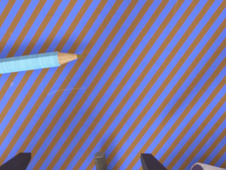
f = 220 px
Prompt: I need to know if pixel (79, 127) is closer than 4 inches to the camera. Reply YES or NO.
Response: NO

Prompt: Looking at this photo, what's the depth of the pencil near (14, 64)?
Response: ~5.3 inches

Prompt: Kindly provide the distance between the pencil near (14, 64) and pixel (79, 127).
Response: ~2.4 inches

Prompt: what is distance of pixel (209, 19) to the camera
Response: ~5.6 inches

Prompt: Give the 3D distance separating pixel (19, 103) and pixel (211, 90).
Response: ~5.2 inches

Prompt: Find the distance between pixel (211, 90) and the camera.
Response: ~5.9 inches

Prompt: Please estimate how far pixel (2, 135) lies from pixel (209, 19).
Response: ~6.4 inches

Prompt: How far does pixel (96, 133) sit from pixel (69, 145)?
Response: ~0.9 inches

